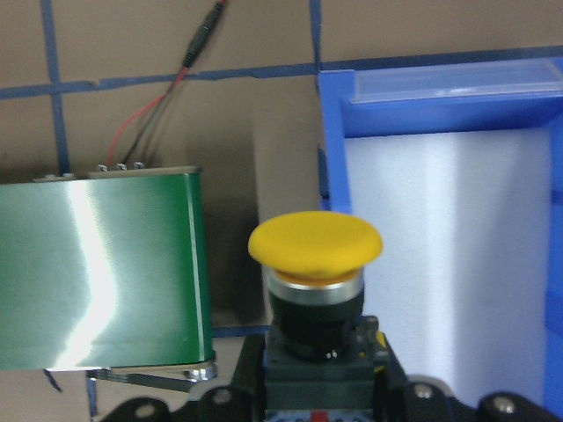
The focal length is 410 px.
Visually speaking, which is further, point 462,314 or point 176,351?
point 462,314

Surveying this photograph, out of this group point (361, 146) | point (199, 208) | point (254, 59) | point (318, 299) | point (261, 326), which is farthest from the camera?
point (261, 326)

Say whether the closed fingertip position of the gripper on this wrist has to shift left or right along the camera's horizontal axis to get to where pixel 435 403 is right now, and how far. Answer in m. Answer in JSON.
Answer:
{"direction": "right", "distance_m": 0.027}

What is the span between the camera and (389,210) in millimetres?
341

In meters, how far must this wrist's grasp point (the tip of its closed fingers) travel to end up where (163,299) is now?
0.19

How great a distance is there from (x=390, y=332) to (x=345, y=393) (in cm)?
25.5

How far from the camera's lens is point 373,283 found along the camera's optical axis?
348 millimetres

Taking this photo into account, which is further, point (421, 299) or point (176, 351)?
point (421, 299)

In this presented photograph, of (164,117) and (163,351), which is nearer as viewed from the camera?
(163,351)

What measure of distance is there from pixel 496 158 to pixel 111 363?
350mm

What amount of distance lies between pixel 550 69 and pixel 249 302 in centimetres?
31.0

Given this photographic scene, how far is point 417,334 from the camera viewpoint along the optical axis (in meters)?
0.35

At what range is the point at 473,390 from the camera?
0.36m

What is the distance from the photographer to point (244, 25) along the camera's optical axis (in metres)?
0.35

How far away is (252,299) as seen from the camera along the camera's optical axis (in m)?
0.39

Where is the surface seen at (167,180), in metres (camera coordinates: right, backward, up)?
(-0.086, -0.305, 0.023)

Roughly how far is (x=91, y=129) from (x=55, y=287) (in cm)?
14.4

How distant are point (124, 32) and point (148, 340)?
264 millimetres

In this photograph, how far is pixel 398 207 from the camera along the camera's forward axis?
340 mm

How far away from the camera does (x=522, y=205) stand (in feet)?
1.10

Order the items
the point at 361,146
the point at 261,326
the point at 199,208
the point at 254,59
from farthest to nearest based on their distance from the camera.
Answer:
the point at 261,326 > the point at 254,59 > the point at 361,146 > the point at 199,208

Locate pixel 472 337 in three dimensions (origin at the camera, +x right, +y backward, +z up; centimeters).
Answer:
(16.3, -35.1, -10.8)

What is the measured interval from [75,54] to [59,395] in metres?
0.33

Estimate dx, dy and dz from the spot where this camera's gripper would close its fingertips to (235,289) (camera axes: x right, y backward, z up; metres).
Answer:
(-0.057, -0.226, -0.017)

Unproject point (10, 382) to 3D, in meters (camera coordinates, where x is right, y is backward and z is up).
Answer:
(-0.275, -0.410, -0.174)

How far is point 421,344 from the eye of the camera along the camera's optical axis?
0.35m

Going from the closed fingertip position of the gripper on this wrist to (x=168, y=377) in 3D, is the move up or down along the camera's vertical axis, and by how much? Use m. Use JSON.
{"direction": "down", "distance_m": 0.078}
